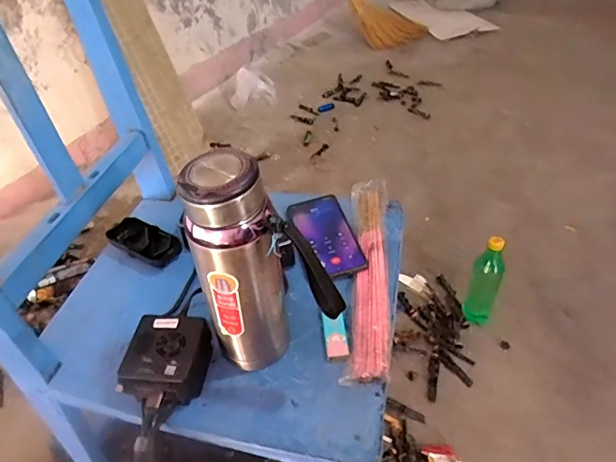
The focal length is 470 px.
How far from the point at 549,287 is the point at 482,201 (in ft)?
0.92

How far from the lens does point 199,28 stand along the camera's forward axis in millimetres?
1552

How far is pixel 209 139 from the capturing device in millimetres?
1499

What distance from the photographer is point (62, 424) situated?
577 millimetres

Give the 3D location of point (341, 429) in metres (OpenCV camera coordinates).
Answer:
(0.033, 0.191, 0.456)

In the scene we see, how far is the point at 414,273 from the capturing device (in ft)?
3.67

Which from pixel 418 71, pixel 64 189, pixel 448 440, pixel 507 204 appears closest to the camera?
pixel 64 189

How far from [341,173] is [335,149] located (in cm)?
10.8

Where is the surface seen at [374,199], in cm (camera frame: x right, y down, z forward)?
(9.6, -4.5, 68.5)

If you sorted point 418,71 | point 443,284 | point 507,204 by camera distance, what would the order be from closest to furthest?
point 443,284 → point 507,204 → point 418,71

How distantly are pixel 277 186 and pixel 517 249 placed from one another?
2.205ft

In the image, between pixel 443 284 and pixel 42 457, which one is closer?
pixel 42 457

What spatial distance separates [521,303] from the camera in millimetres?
1025

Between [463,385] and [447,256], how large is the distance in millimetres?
350

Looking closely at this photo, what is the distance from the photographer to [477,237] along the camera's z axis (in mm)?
1175

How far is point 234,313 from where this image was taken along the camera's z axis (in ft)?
1.47

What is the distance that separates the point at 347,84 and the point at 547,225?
0.86m

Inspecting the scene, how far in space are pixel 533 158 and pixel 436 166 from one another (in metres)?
0.26

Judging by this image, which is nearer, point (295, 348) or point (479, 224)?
point (295, 348)

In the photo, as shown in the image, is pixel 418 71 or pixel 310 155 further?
pixel 418 71

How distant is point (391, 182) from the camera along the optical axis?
4.127ft

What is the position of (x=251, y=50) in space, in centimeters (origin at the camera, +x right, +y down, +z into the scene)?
(-20.6, -66.1, 173.2)

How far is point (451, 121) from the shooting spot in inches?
56.47
